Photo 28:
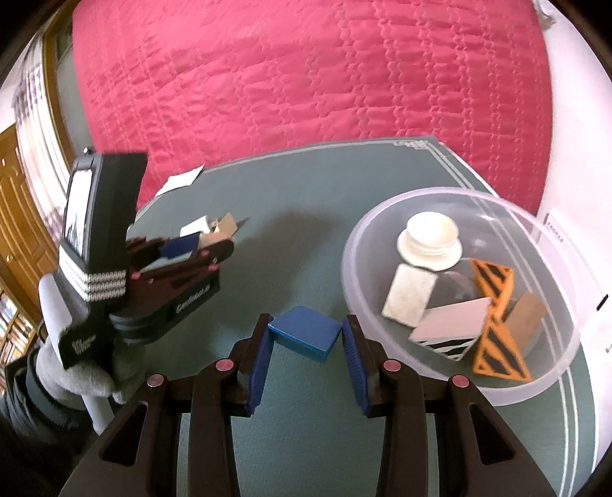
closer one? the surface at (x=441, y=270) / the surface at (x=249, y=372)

The closer one is the surface at (x=249, y=372).

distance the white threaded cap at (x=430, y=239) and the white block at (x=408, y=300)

2.6in

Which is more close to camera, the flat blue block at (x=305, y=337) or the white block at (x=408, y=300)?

It looks like the flat blue block is nearer.

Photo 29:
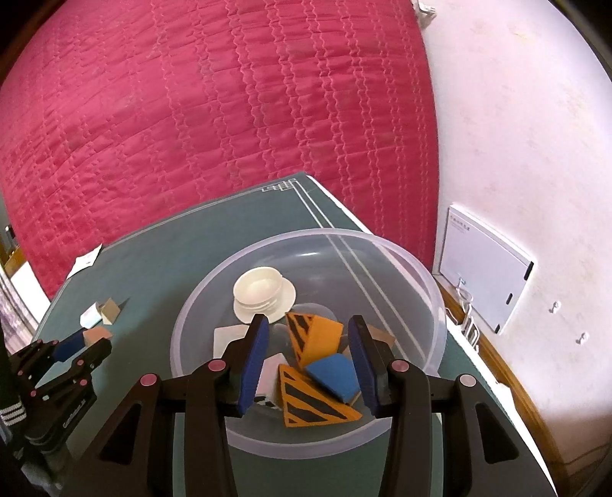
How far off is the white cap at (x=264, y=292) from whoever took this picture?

Close to 8.5in.

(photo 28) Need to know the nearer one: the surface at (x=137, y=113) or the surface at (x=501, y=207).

The surface at (x=501, y=207) is in front.

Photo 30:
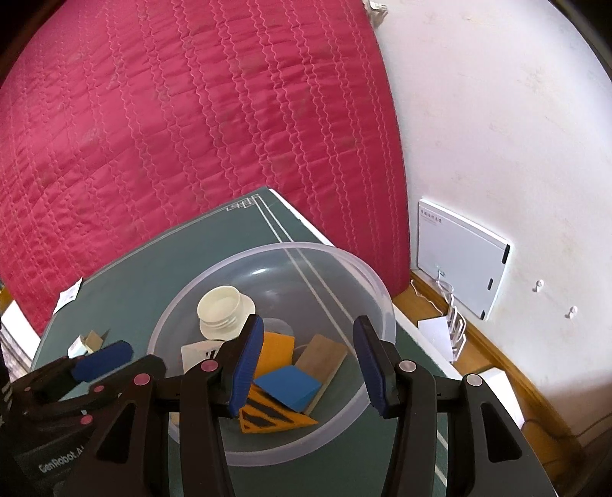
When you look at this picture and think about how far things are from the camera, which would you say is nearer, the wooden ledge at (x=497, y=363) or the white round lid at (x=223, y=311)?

The nearer one is the white round lid.

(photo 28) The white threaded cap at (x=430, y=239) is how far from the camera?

The camera is 7.4in from the white threaded cap at (x=430, y=239).

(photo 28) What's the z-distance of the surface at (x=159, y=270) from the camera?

The depth is 5.3in.

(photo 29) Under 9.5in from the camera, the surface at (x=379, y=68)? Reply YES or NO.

NO

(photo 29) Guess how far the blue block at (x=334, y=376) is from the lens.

It's 5.0in away.

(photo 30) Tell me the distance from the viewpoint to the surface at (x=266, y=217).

Estimated at 16.9in.

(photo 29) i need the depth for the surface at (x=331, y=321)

I'd say 6.5in.

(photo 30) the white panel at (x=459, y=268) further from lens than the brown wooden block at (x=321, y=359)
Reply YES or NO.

YES

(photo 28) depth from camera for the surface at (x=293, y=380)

That's 5.8in.

